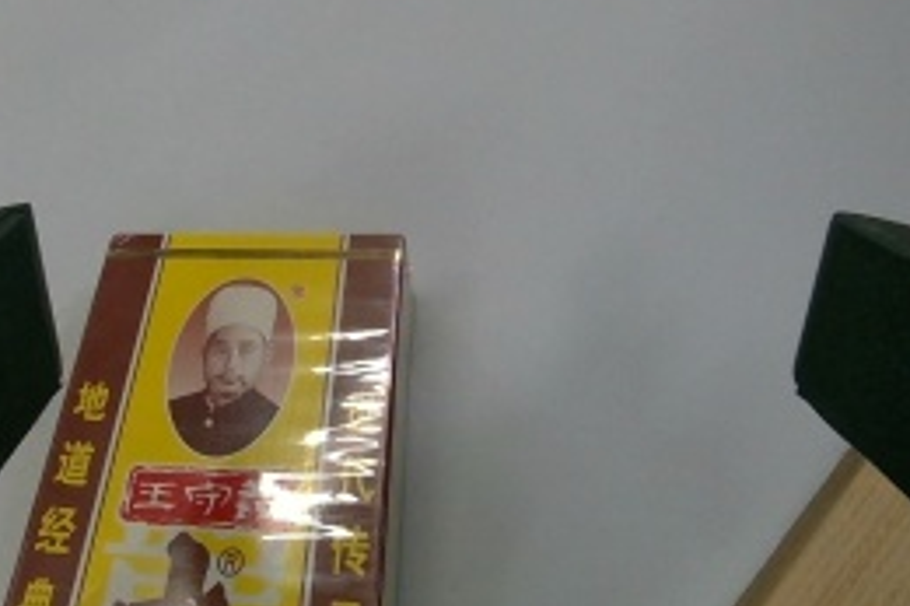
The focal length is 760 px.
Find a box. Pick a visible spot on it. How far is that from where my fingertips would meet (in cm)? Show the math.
Where the fingertips would meet: at (442, 265), depth ≈ 11.2 cm
Box: at (208, 551), depth ≈ 11.6 cm
Ahead = object depth - fingertip depth = 11.6 - 11.2 = 0.4 cm
Right of the fingertips ≈ -3.5 cm
Down from the fingertips ≈ 4.4 cm
Total distance = sqrt(ahead^2 + right^2 + down^2) = sqrt(0.4^2 + (-3.5)^2 + 4.4^2) = 5.6 cm
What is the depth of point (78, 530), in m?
0.12
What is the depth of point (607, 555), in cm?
13.2
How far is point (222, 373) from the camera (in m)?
0.13
